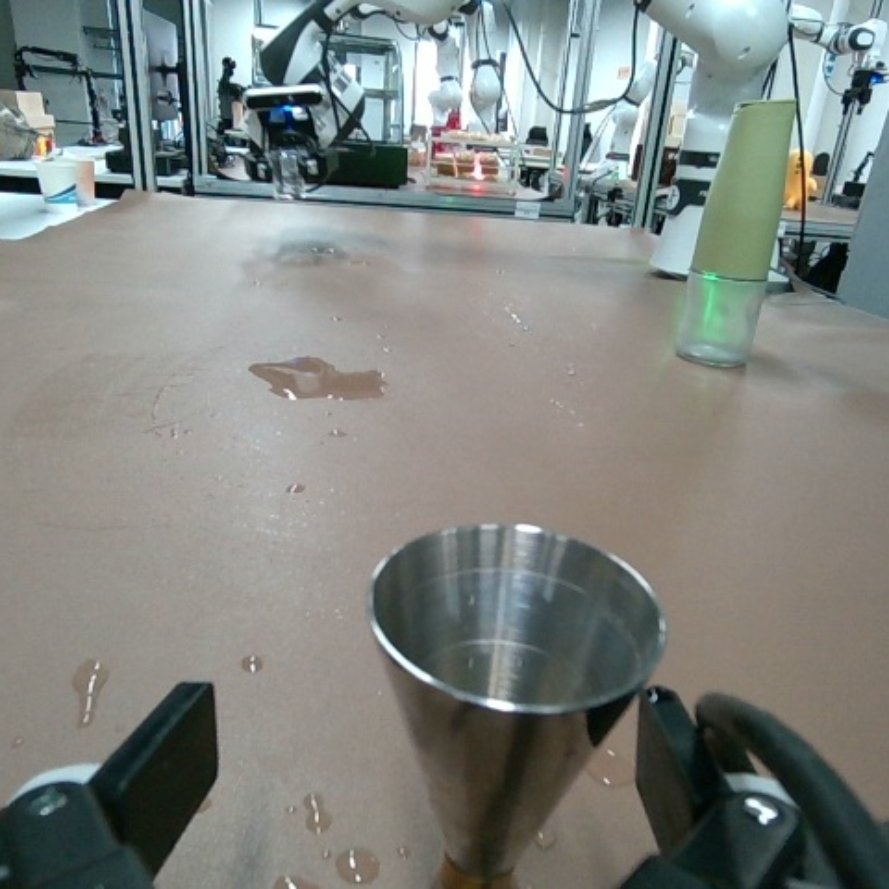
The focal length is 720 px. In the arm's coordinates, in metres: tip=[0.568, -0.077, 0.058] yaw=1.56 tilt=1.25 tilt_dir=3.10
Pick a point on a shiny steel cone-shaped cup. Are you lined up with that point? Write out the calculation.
Shiny steel cone-shaped cup: pixel (517, 634)
Going straight down, the gripper lands at: (427, 723)
Gap right in the picture ~ 0.018 m
Gap up in the picture ~ -0.005 m (measured parallel to the ground, though from here the point appears above the landing spot)
Picture right, in the arm's axes = (cos(yaw), sin(yaw)) = (cos(1.56), sin(1.56)) = (0.011, 1.000)
Picture up, in the arm's axes = (-sin(yaw), cos(yaw)) = (-1.000, 0.011)
Move = gap right * picture right + gap up * picture up = 0.018 * (0.011, 1.000) + (-0.005) * (-1.000, 0.011) = (0.005, 0.018) m
Target = tip + move = (0.568, -0.077) + (0.005, 0.018) = (0.573, -0.059) m
Length of the move = sqrt(0.005**2 + 0.018**2) = 0.019 m
Lined up (within 0.02 m)? 0.019 < 0.02, so yes
